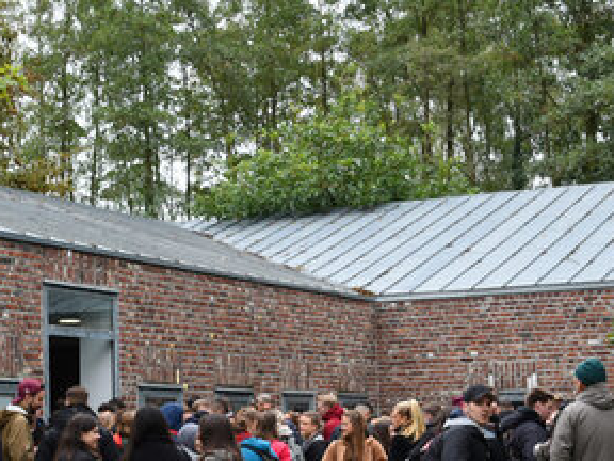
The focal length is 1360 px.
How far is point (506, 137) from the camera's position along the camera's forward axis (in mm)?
40004

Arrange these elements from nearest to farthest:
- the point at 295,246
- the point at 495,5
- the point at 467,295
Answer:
the point at 467,295, the point at 295,246, the point at 495,5

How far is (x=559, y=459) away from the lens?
30.2 feet

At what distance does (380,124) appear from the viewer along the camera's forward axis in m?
32.2

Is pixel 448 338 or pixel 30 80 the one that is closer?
pixel 30 80

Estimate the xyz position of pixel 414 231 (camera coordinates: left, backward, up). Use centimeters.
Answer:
(-203, -2633, -3)

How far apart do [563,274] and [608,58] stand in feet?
45.0

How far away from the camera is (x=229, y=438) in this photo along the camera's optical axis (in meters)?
9.61

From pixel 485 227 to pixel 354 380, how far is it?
5.25 meters

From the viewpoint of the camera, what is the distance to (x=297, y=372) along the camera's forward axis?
65.9ft

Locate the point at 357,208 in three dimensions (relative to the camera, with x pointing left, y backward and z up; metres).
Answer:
(-1.06, -29.69, 0.47)

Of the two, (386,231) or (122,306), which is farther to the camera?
(386,231)

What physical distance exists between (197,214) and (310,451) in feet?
75.3

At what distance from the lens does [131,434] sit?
905 centimetres

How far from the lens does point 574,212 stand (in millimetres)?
25091

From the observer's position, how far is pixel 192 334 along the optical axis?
17545mm

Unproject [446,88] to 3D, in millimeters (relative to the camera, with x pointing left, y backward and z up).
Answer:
(-3756, -37886, 3833)

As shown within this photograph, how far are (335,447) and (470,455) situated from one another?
3.68 meters

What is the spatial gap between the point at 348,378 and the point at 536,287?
321cm

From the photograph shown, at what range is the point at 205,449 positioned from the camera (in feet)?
31.3

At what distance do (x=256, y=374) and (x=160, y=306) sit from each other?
2499 mm

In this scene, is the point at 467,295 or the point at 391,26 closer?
the point at 467,295

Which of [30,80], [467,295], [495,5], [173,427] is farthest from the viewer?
[495,5]
